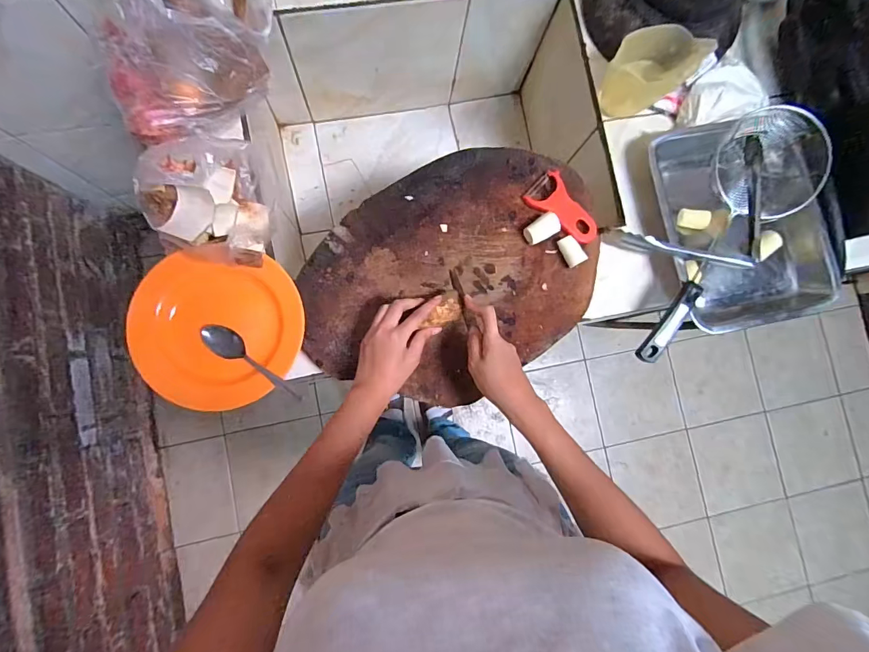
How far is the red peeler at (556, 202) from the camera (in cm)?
59.3
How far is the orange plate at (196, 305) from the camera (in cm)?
54.4
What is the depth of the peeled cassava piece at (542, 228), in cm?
57.9
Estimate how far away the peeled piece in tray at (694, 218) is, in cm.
62.3
